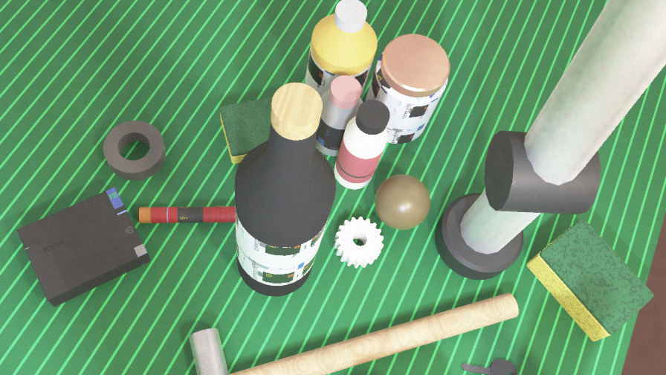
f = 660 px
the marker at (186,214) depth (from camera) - 65cm
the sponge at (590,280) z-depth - 65cm
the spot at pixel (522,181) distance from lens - 51cm
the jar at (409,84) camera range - 63cm
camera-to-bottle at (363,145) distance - 62cm
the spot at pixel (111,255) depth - 61cm
